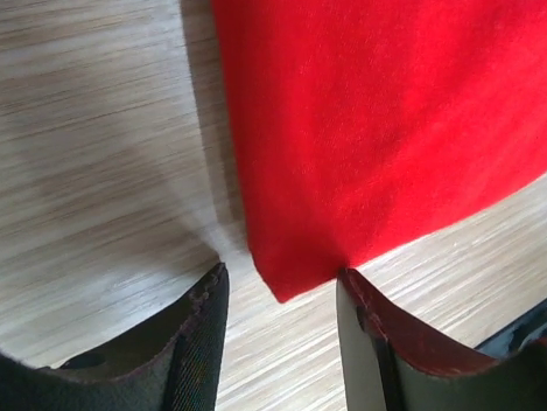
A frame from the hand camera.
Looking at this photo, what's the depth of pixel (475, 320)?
Approx. 0.310 m.
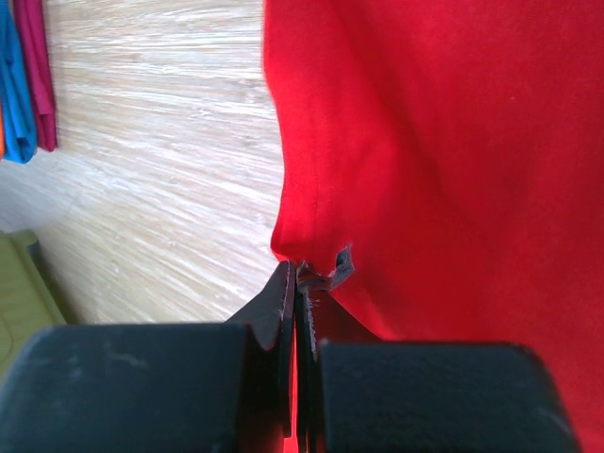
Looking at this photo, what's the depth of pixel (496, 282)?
Approx. 0.136 m.
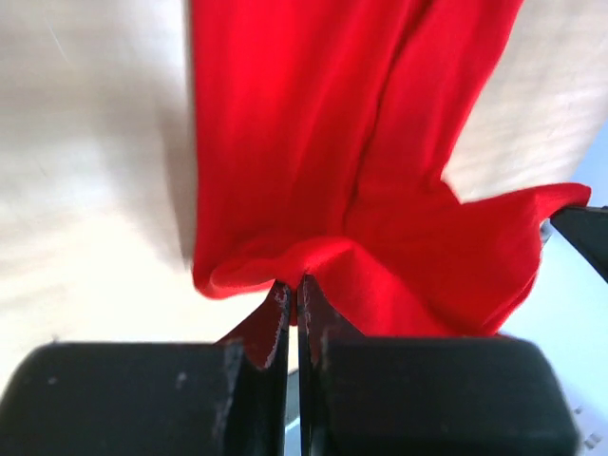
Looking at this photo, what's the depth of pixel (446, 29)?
Approx. 0.232 m.
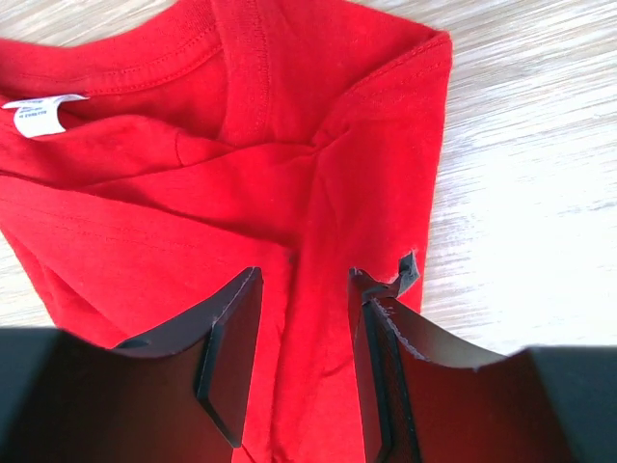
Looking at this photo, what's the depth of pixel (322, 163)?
Approx. 0.162 m.
